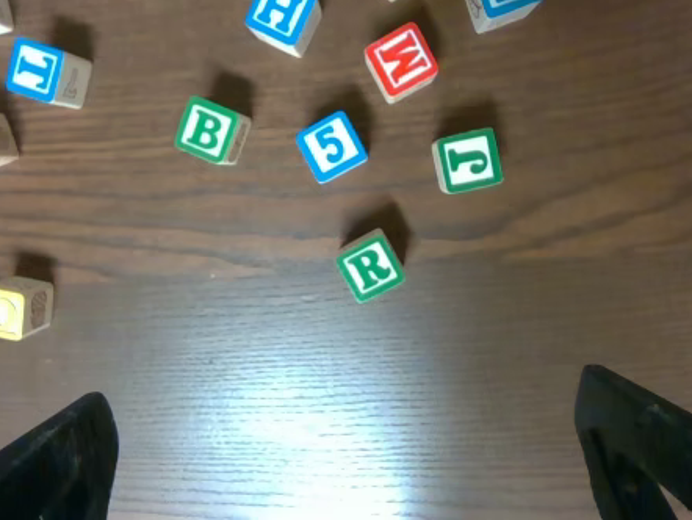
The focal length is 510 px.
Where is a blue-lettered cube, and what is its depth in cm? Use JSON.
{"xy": [49, 72], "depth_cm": 28.5}
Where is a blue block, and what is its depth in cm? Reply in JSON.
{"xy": [331, 146], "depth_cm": 27.6}
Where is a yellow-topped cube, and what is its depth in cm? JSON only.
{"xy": [18, 298], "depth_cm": 30.5}
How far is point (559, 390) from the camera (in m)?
0.314
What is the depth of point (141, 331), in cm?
33.3
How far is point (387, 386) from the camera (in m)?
0.323
